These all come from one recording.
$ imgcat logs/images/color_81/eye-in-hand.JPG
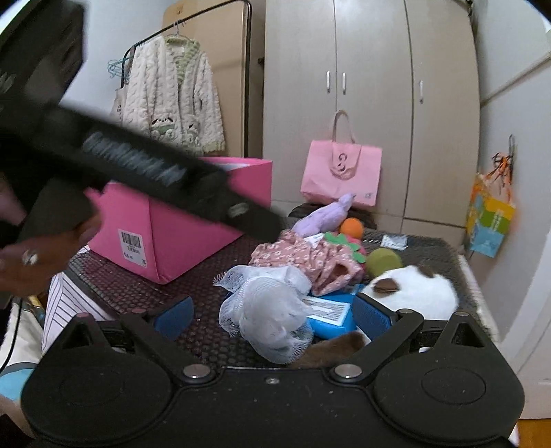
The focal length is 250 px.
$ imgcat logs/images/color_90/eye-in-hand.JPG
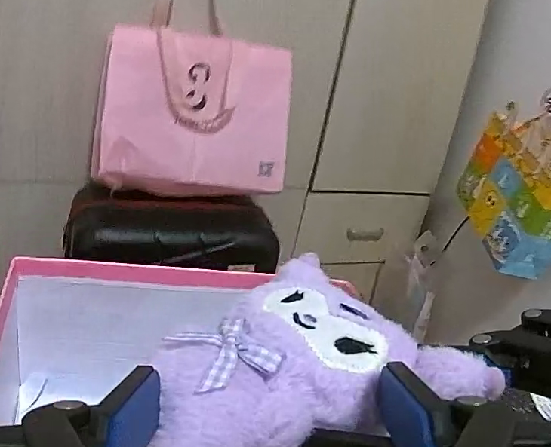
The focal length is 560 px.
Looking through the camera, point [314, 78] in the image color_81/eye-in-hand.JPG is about one thousand millimetres away.
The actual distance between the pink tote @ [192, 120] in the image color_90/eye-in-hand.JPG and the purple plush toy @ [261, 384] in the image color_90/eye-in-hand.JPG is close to seven hundred ninety-four millimetres.
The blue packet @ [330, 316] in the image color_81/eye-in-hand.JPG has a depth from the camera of two hundred five millimetres.
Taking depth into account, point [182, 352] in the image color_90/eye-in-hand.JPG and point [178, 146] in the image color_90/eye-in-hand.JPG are seven hundred sixty-eight millimetres apart.
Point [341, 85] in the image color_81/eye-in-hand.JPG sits nine hundred seventy-two millimetres from the camera.
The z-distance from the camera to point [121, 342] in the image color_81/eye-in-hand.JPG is seventy-four millimetres.
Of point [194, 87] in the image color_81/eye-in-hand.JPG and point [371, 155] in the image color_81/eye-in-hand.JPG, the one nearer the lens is point [371, 155] in the image color_81/eye-in-hand.JPG.
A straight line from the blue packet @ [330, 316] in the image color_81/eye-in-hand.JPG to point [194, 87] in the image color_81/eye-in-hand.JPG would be one thousand three hundred fifteen millimetres long.
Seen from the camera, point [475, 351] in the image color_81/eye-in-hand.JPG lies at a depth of fifty-one millimetres.
